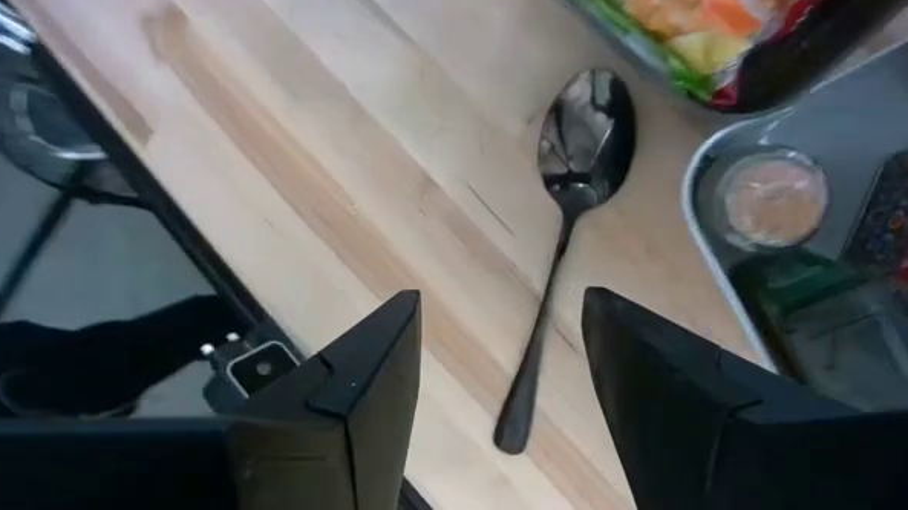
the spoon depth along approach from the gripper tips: 13 cm
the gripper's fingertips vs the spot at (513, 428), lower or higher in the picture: higher
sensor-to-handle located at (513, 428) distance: 27 cm
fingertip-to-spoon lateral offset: right: 4 cm
